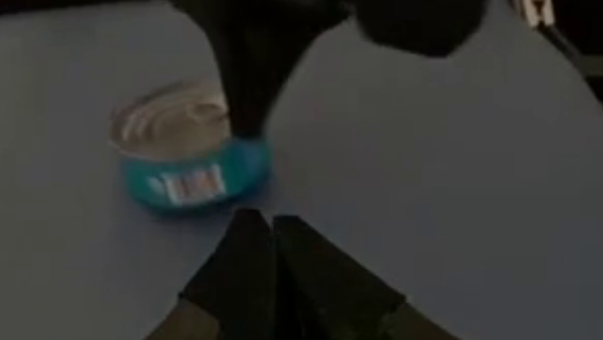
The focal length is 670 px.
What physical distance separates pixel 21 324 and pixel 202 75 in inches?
8.74

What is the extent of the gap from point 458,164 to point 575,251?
0.078m

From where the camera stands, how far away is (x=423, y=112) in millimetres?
432

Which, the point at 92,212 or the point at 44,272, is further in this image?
the point at 92,212

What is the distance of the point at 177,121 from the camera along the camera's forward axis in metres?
0.363

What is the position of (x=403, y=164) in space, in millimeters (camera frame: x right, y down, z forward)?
(57, -3, 396)

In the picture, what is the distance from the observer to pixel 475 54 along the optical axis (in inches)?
19.00

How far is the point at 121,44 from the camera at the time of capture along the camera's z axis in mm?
507

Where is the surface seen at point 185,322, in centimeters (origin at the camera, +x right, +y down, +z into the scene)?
(-1.2, 1.6, 7.0)

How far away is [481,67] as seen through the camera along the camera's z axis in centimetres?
46.9

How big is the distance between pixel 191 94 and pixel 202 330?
0.325 meters

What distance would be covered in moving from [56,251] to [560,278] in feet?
0.821

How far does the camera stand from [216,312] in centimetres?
7.2

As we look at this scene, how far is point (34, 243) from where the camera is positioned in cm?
35.0

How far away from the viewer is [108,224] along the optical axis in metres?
0.360

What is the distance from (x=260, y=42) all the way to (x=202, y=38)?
0.735 feet

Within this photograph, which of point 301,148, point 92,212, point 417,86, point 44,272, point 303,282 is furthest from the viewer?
point 417,86

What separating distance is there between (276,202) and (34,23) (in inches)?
11.88

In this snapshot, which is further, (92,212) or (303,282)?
(92,212)

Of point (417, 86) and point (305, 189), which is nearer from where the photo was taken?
point (305, 189)

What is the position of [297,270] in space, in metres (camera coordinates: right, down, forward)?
(-0.001, 0.012, 0.085)

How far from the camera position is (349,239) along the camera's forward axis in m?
0.352

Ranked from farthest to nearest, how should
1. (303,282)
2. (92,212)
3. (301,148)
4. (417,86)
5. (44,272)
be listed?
(417,86)
(301,148)
(92,212)
(44,272)
(303,282)
